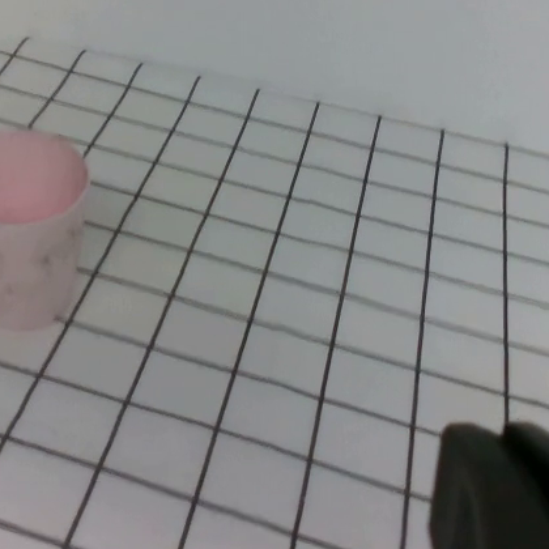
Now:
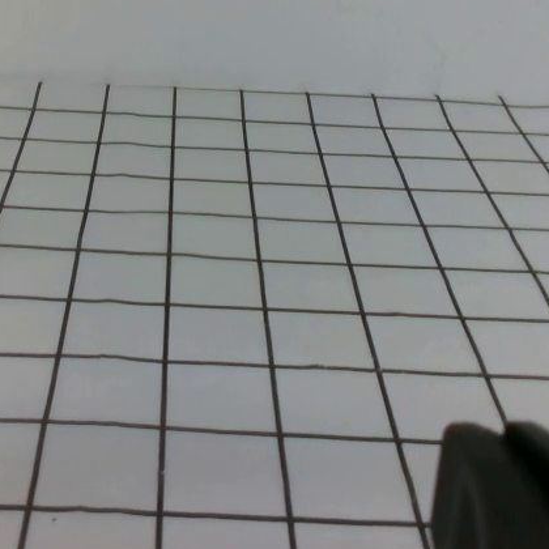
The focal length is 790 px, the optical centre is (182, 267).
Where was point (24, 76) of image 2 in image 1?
[245, 80]
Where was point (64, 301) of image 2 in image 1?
[247, 320]
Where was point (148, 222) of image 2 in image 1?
[330, 257]
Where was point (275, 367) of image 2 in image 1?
[416, 427]
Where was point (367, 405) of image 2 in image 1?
hidden
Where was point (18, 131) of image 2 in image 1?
[232, 139]
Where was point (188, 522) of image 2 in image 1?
[318, 545]
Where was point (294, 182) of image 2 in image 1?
[473, 242]
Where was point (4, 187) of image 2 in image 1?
[212, 196]
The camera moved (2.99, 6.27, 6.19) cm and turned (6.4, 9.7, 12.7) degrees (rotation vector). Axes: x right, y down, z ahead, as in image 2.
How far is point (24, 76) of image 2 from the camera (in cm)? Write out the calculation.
Same point in image 1: (245, 80)
Lens distortion: small
With the camera's turn undone = (245, 80) rotated by (-6.4, -9.7, -12.7) degrees = (80, 176)
Disparity in y = 176 - 76 = 100 px
Pixels from centre = 176 - 267 = -91 px
Depth = (focal length · move down - pixels from centre · move ahead) / disparity = (790 · 6.27 - (-91) · 6.19) / 100 = (4953.3 - (-563.29)) / 100 = 5516.59 / 100 = 55.2 cm
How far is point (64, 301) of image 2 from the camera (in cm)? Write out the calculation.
Same point in image 1: (247, 320)
Lens distortion: small
With the camera's turn undone = (247, 320) rotated by (-6.4, -9.7, -12.7) degrees = (134, 408)
Disparity in y = 408 - 301 = 107 px
Pixels from centre = 408 - 267 = 141 px
Depth = (focal length · move down - pixels from centre · move ahead) / disparity = (790 · 6.27 - 141 · 6.19) / 107 = (4953.3 - 872.79) / 107 = 4080.51 / 107 = 38.1 cm
